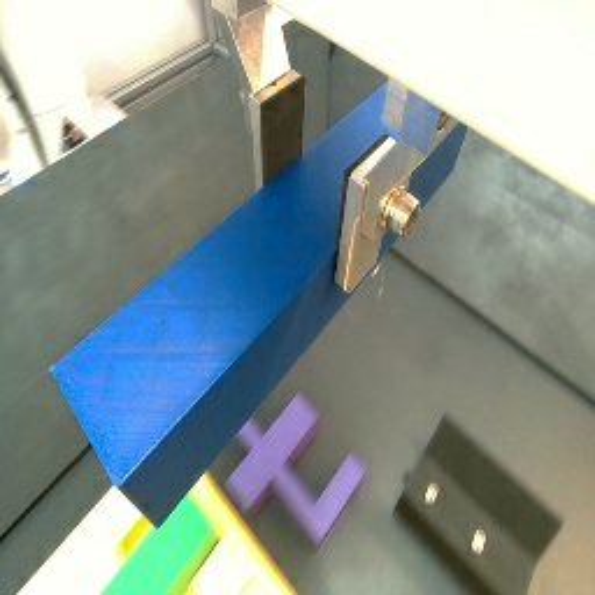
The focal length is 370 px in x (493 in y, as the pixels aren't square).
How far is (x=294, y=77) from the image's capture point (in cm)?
14.7

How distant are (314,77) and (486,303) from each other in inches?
14.06

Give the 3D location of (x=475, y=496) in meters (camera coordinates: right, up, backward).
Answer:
(0.186, -0.148, -0.363)

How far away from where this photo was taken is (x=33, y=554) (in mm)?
350

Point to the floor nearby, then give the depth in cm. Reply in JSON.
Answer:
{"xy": [373, 377], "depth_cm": 44.0}

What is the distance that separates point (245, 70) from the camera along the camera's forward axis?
13.7 cm

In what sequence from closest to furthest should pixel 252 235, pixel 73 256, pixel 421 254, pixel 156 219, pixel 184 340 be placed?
pixel 184 340
pixel 252 235
pixel 73 256
pixel 156 219
pixel 421 254

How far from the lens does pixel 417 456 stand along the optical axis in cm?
39.4

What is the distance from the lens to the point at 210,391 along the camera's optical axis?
0.382 feet

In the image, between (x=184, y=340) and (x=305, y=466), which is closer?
(x=184, y=340)

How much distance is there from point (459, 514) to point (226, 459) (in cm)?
24.1

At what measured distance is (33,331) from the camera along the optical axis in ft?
1.200

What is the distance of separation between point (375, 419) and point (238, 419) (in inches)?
12.04

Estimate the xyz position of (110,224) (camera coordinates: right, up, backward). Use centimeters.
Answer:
(-20.2, 6.4, -40.7)

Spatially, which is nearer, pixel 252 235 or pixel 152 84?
pixel 252 235

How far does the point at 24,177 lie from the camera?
16.98 inches

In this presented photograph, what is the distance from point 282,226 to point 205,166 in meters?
0.353

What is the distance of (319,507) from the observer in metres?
0.341
